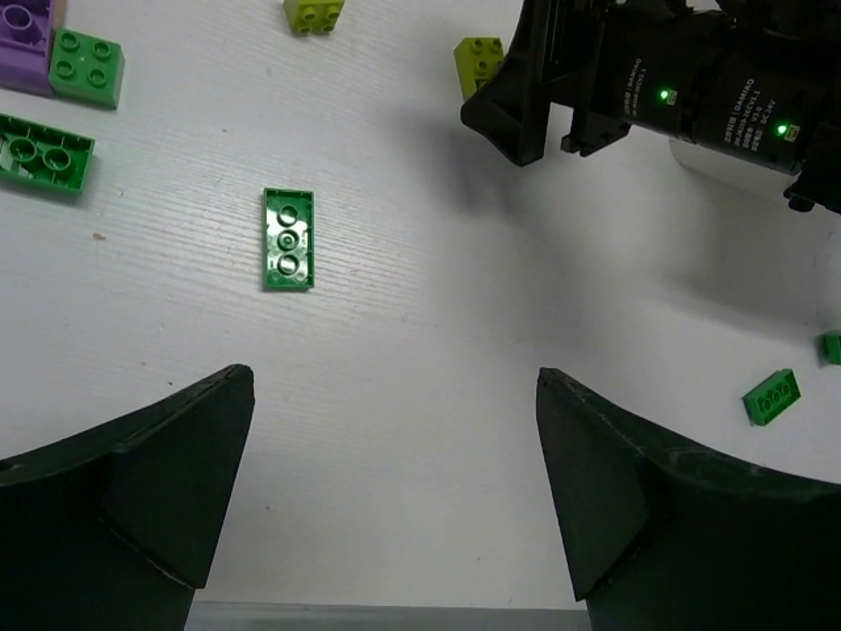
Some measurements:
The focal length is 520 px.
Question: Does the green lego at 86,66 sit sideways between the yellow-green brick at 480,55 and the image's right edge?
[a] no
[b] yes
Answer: a

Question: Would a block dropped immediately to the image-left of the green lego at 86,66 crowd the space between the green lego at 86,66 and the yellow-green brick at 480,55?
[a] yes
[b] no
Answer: b

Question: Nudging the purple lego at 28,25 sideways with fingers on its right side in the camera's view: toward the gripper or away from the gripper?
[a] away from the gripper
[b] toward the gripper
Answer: a

